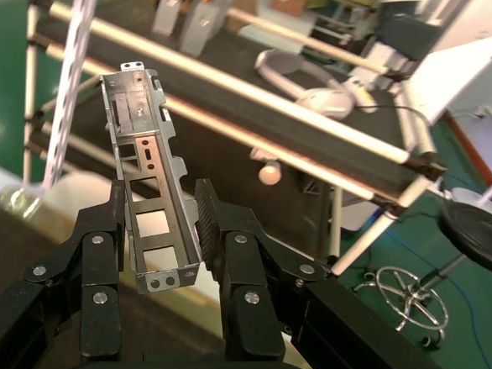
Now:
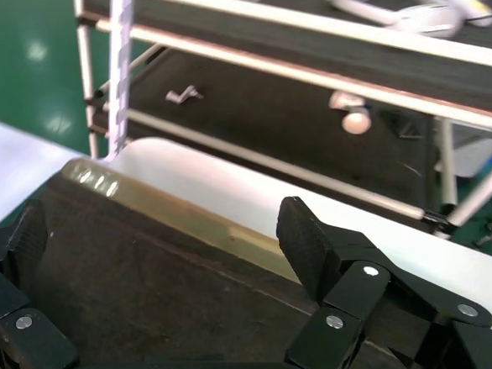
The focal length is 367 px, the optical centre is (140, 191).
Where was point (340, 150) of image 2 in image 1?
[254, 198]
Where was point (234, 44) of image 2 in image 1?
[173, 92]
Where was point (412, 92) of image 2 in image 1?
[313, 160]
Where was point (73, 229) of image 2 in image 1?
[1, 258]
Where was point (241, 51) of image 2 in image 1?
[178, 100]
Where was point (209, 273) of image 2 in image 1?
[125, 311]
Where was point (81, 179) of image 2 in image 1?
[15, 209]
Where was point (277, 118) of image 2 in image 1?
[204, 161]
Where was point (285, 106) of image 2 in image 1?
[212, 151]
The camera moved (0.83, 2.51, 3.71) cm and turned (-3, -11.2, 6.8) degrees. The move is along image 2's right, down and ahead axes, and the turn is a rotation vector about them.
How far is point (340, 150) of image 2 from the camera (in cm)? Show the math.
Same point in image 1: (254, 198)
Lens distortion: small
Without the rotation = (254, 198) rotated by (3, 11.2, -6.8) degrees = (338, 159)
Disparity in y = 159 - 150 = 9 px, too small to triangulate
Depth ≈ 115.2 cm
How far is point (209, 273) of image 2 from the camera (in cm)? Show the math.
Same point in image 1: (125, 311)
Lens distortion: small
Without the rotation = (125, 311) rotated by (3, 11.2, -6.8) degrees = (210, 288)
Disparity in y = 288 - 273 = 15 px
Pixels from centre = 288 - 191 = 97 px
Depth = (focal length * move down - pixels from centre * move ahead) / disparity = (367 * 2.51 - 97 * 3.71) / 15 = (921.17 - 359.87) / 15 = 561.3 / 15 = 37.4 cm
